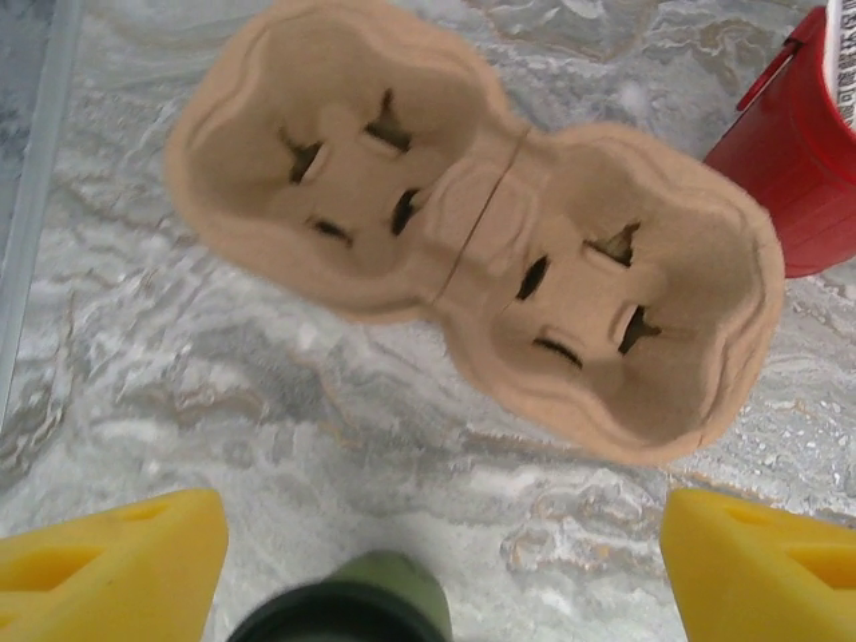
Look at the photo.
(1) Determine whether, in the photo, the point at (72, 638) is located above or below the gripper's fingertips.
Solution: Below.
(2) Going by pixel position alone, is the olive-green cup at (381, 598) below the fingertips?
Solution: Yes.
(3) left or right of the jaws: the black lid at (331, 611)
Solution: Left.
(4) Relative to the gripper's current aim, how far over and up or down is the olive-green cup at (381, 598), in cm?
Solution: 1.9 centimetres left, 8.5 centimetres down.
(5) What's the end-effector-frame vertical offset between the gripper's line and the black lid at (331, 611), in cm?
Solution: 8.4 centimetres down.
